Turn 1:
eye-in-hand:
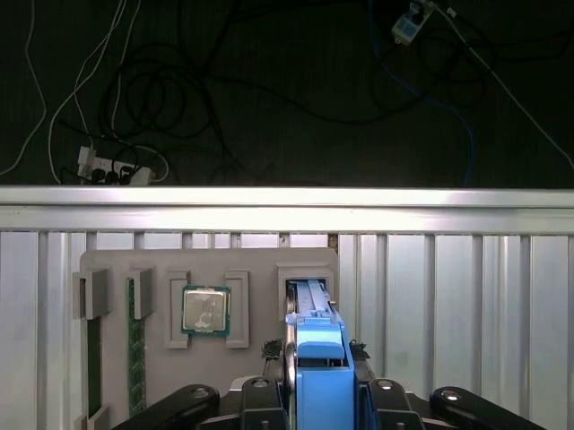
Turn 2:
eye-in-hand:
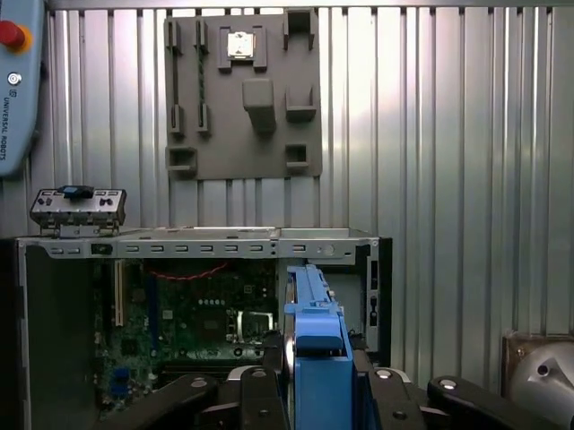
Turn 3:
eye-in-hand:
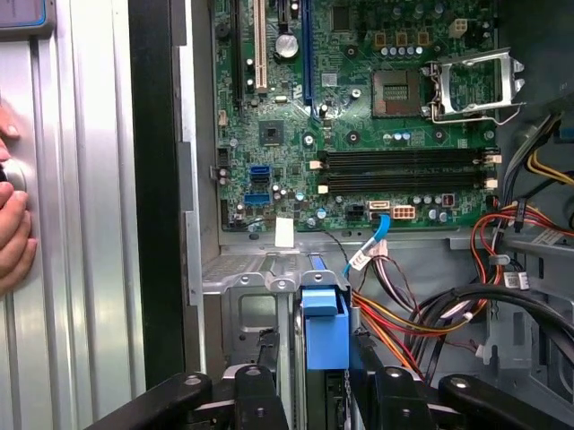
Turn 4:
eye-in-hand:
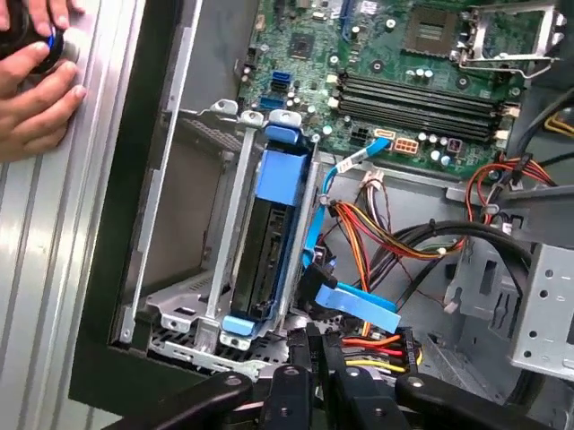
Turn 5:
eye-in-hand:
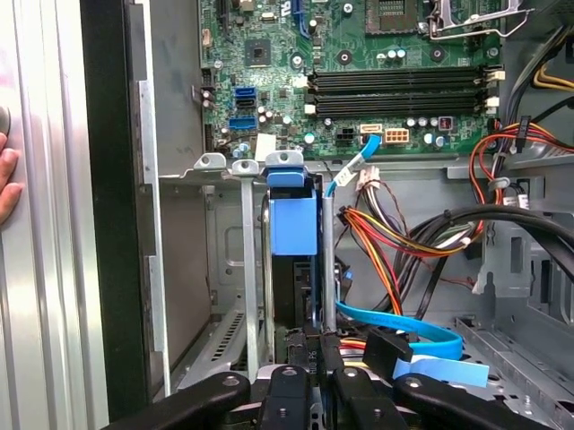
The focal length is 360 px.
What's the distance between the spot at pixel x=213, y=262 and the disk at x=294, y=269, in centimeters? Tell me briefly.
Around 17.0 cm, point to point.

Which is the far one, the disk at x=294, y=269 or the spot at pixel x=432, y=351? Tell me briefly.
That would be the disk at x=294, y=269.

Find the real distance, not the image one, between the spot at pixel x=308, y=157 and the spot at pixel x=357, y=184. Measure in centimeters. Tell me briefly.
Looks like 4.8 cm.

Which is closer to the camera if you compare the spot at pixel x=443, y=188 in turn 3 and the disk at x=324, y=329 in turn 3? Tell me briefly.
Looks like the disk at x=324, y=329 in turn 3.

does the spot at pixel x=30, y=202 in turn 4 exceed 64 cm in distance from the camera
no

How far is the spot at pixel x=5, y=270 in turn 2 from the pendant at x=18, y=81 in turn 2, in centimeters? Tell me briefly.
It comes to 26.8 cm.

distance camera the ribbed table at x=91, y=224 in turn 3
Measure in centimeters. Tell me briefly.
The depth is 33.7 cm.

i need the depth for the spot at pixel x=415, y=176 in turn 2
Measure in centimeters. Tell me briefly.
Estimated at 48.3 cm.

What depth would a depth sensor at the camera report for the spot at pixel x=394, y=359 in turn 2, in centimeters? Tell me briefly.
Somewhere near 48.9 cm.

